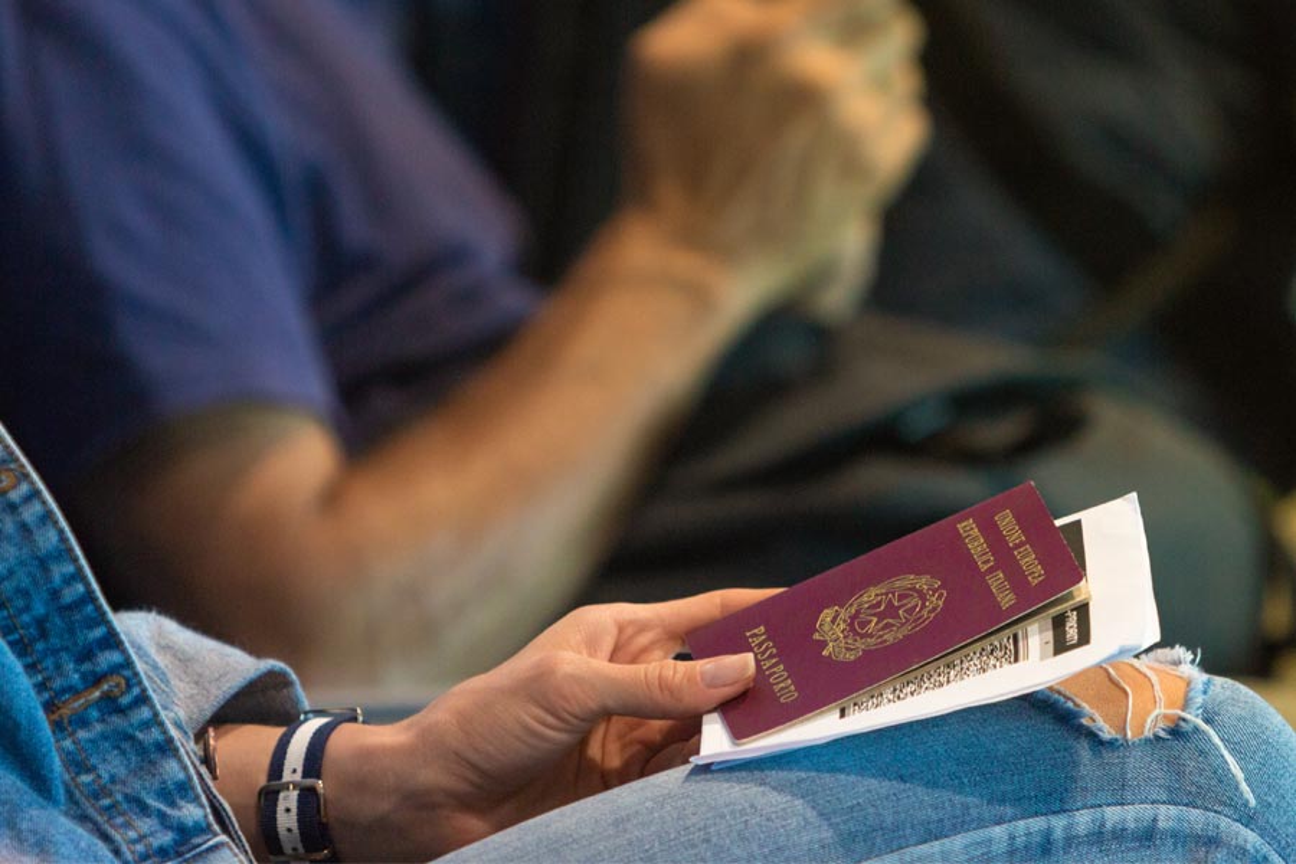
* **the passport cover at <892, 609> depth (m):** 0.716
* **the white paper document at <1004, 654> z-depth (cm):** 69.7
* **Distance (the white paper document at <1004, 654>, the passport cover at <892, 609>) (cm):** 4.0
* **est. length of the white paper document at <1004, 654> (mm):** 153
